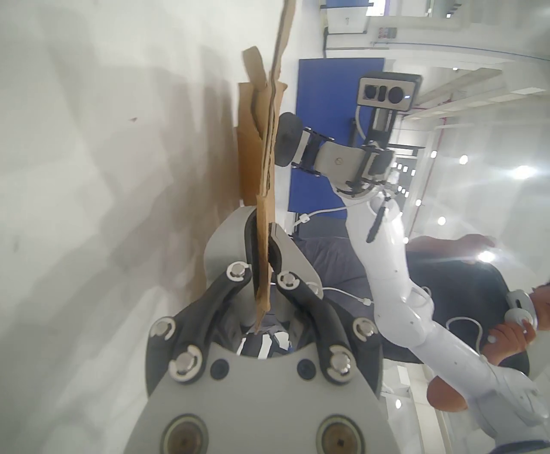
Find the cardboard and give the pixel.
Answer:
(263, 172)

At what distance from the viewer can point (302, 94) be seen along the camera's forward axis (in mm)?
483

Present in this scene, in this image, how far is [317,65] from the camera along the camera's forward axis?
465mm

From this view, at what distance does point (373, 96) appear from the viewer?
0.236 m

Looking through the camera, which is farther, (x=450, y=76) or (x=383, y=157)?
(x=450, y=76)

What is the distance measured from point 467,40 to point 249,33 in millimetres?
6173

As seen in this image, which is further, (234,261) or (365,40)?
(365,40)

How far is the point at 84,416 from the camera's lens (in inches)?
3.41

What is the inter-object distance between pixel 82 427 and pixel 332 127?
1.968 ft

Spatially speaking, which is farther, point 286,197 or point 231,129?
point 286,197

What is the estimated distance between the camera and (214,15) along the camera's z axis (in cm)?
14.1

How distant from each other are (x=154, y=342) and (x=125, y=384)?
8.2cm

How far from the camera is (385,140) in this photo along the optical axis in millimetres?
261

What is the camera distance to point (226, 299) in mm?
81

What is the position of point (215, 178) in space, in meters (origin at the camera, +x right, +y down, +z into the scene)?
(-0.045, -0.042, 0.178)

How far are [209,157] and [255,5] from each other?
0.186m

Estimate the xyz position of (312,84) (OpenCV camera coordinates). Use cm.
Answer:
(10.8, -33.7, 47.7)

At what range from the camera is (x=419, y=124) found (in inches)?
226.72
